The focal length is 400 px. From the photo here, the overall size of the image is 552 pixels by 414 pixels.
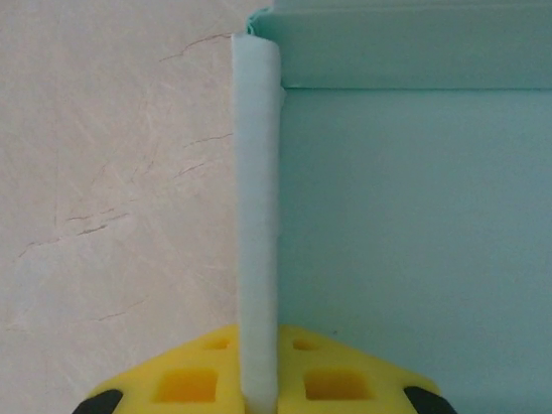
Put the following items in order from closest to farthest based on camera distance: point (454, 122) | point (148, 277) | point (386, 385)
1. point (386, 385)
2. point (454, 122)
3. point (148, 277)

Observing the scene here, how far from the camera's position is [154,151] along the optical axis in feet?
0.370

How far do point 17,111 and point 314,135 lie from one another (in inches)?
3.57

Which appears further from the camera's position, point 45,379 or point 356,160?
point 45,379

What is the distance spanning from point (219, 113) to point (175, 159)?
0.72 inches

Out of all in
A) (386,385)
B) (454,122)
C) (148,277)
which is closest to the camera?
(386,385)

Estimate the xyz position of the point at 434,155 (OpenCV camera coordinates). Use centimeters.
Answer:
(3.9, -1.3, 9.8)

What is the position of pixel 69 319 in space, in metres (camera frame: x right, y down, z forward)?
(-0.065, 0.036, 0.122)

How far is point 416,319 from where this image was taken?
0.102 m

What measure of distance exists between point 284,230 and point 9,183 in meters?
0.088

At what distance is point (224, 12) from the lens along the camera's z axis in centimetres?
10.6

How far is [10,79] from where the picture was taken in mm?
115

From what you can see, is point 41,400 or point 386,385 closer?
point 386,385

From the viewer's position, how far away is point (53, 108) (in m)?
0.114

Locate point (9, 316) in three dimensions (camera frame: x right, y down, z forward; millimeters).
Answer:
(-86, 36, 124)

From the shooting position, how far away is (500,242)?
99 millimetres

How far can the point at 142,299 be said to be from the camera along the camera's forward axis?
118 millimetres

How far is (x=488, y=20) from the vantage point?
9.3cm

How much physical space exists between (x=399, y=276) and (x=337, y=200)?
0.96 inches

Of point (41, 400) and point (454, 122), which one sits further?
point (41, 400)

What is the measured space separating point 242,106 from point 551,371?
10.0cm

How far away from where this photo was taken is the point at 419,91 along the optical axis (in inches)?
3.85

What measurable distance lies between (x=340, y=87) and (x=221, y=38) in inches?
1.42
